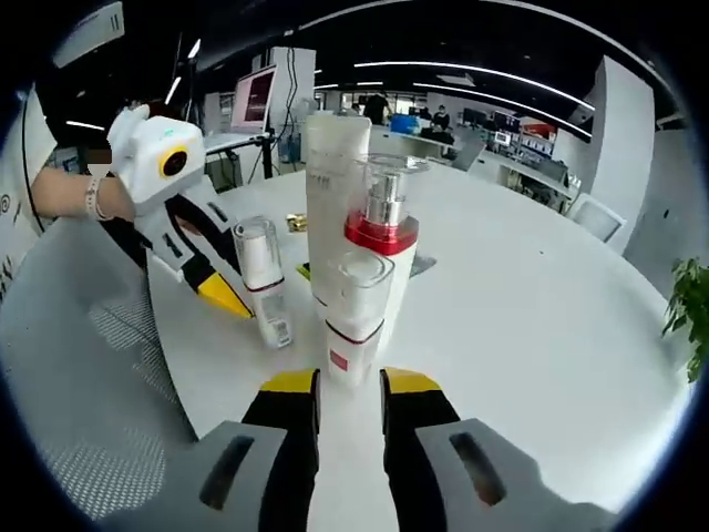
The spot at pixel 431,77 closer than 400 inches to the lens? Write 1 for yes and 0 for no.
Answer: 1
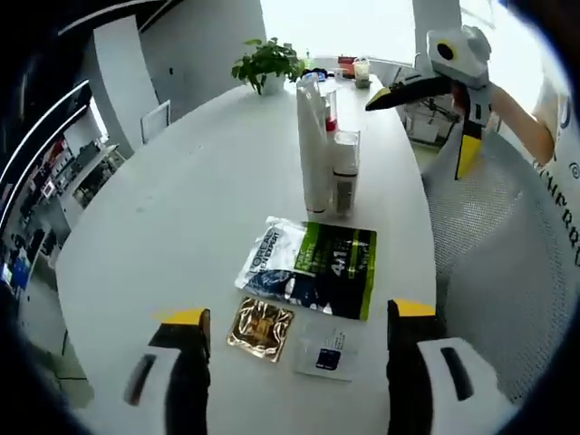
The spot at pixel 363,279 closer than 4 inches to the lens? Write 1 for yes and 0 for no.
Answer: 0
